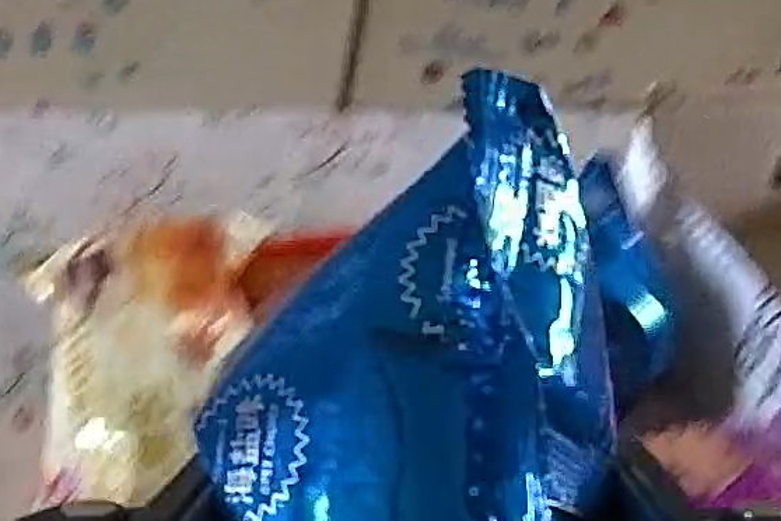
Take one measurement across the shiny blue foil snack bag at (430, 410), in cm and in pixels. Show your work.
Actual size ≈ 5.1 cm
Endpoints: (197, 422), (610, 401)
Apparent size = √((610 − 197)² + (422 − 401)²) = 414 px
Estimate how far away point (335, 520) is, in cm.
10.9
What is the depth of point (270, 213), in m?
0.43
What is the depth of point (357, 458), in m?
0.11
